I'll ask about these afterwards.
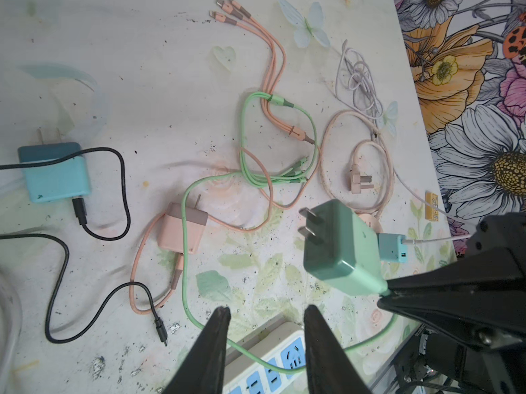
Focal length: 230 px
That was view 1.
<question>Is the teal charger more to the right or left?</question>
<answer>left</answer>
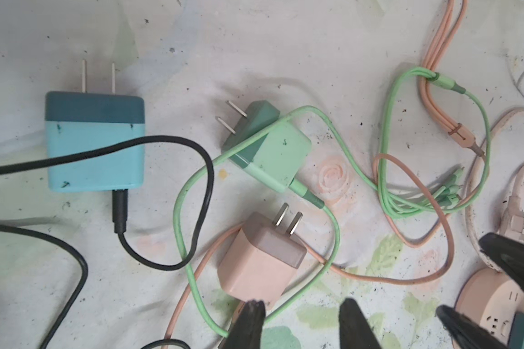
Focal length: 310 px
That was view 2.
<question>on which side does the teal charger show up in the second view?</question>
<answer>left</answer>
